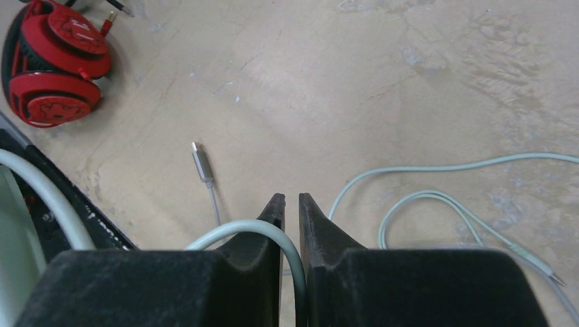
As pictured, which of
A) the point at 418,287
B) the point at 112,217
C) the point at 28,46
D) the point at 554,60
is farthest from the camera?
the point at 112,217

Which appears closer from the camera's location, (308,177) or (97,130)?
(308,177)

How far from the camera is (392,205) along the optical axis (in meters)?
0.279

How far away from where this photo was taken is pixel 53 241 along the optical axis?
16.53 inches

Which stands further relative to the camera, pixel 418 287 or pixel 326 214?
pixel 326 214

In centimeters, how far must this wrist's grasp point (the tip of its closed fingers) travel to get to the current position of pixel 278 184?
16.8

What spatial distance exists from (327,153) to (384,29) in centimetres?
13.1

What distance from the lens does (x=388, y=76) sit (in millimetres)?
281

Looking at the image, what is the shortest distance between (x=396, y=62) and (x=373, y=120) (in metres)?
0.058

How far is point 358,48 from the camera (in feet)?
0.952

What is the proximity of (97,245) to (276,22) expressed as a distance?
0.371 meters

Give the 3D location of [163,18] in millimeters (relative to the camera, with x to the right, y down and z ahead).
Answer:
(-165, -188, 369)

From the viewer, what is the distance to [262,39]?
32.4 cm

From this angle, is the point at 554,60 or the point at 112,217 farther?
the point at 112,217

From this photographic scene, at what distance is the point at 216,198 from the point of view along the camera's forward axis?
0.342 m

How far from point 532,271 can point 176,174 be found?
1.211ft

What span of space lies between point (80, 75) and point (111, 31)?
0.294 ft

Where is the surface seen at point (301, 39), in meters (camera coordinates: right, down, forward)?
(0.007, -0.135, 0.310)

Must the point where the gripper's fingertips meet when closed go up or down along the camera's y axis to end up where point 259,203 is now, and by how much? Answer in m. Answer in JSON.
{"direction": "down", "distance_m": 0.023}

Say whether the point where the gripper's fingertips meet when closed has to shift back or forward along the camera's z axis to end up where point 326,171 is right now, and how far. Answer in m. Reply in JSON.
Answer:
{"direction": "forward", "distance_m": 0.151}

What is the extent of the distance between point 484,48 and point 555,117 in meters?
0.080

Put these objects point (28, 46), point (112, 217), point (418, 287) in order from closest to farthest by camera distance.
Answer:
point (418, 287) < point (28, 46) < point (112, 217)

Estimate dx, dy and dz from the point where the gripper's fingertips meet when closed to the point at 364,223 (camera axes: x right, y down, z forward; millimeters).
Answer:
(69, 39, 137)

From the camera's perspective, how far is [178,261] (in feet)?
0.110

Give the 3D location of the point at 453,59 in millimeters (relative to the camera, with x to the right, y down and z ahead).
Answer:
(141, -98, 263)

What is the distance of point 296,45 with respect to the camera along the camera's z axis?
12.26 inches

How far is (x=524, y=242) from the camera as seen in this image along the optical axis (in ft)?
0.800
